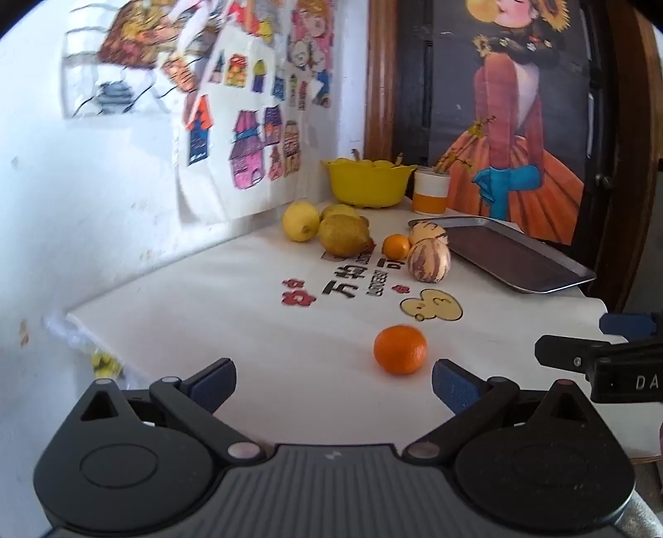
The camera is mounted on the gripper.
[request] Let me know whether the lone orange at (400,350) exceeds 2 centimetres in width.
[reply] yes
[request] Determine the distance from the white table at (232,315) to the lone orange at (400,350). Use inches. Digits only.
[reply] 5.1
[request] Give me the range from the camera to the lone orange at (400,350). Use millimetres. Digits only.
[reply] 176
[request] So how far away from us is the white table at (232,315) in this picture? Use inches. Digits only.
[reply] 8.9
